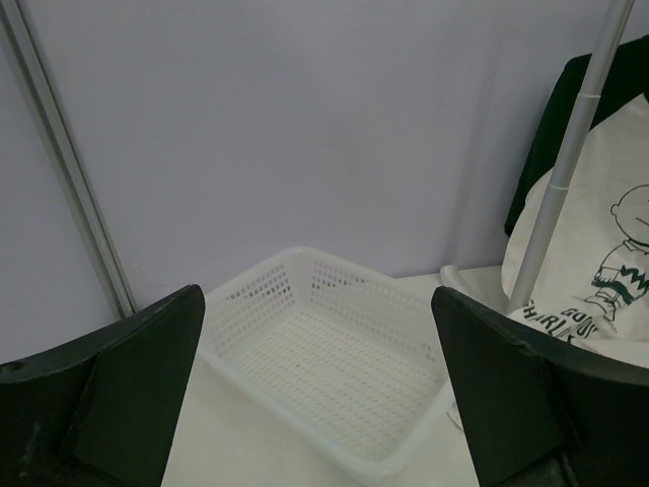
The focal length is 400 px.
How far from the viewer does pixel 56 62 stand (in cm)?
50.7

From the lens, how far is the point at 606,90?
50.6cm

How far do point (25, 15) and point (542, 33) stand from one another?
0.690m

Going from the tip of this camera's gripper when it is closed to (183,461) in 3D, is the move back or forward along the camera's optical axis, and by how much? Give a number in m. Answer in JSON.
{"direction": "forward", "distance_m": 0.313}

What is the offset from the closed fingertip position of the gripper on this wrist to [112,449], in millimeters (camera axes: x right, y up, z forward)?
(-45, -25, -64)

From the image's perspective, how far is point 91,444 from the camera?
0.255ft

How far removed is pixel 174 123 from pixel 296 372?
39.9cm

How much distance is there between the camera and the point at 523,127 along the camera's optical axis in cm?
64.7

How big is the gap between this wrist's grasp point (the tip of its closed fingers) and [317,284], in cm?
51.9

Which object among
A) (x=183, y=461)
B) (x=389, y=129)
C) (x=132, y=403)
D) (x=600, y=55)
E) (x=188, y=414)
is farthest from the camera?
(x=389, y=129)

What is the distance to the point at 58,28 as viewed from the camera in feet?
1.608

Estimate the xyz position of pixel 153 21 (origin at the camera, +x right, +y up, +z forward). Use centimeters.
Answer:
(-22.1, 28.9, 50.1)

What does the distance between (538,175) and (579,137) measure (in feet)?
0.647

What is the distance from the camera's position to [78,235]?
23.31 inches

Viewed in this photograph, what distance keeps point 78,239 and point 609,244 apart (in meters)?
0.787

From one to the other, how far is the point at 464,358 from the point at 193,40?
0.547m

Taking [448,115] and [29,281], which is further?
[448,115]

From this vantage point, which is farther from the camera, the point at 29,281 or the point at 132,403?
the point at 29,281

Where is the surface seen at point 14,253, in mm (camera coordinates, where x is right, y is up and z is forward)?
(-358, -7, 449)

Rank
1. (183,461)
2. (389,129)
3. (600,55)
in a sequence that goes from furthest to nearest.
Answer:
(389,129), (183,461), (600,55)

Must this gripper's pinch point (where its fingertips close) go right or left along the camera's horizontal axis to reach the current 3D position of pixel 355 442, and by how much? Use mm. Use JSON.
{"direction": "right", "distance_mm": 37}

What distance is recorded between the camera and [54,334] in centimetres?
50.9

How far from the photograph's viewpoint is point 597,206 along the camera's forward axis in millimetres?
563

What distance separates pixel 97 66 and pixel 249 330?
1.390 ft

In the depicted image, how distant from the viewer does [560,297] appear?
0.575 m

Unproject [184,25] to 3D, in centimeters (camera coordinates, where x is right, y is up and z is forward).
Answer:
(-18.4, 28.7, 50.7)
